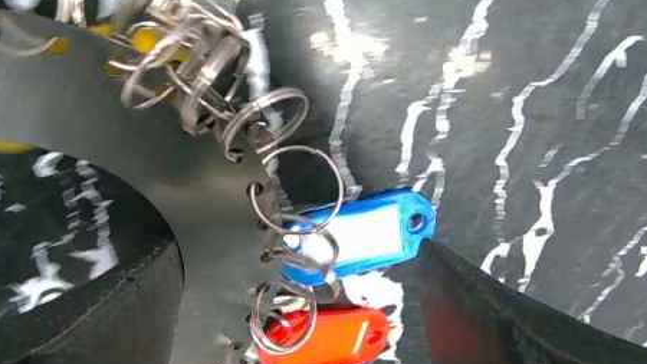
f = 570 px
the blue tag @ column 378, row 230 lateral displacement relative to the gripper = right by 2.3 centimetres
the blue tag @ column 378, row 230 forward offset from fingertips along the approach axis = 1.1 centimetres
